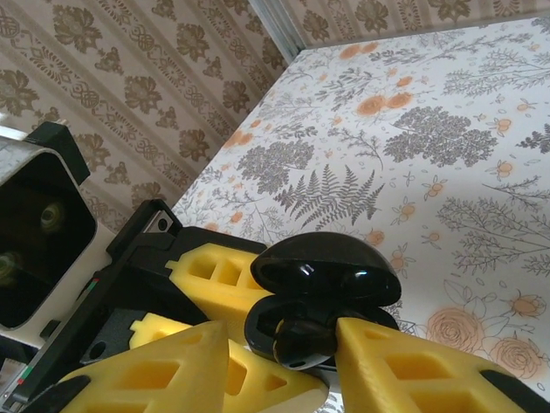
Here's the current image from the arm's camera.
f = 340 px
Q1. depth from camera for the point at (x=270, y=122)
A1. 0.617 m

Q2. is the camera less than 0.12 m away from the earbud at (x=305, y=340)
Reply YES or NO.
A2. YES

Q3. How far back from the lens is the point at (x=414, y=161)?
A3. 0.383 m

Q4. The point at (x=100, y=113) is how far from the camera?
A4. 0.591 m

